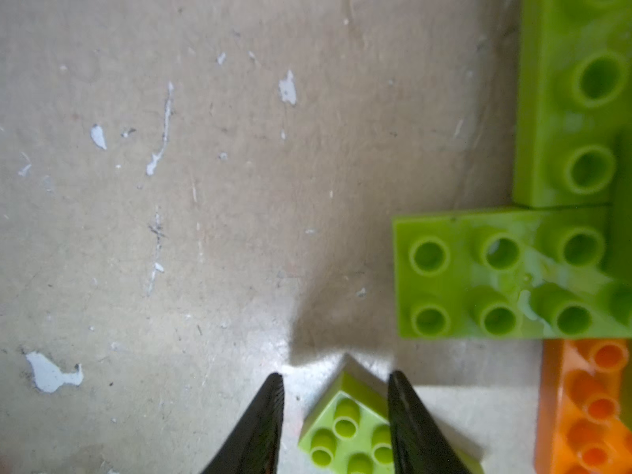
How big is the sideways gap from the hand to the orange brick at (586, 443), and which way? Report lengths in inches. From here, 3.1 in to the right.
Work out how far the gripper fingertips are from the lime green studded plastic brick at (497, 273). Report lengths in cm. The lime green studded plastic brick at (497, 273) is 6.5 cm away.
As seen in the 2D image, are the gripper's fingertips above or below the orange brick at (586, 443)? The gripper's fingertips appear above the orange brick at (586, 443) in the 2D image.
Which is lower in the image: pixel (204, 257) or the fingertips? In the image, the fingertips appear lower than pixel (204, 257).
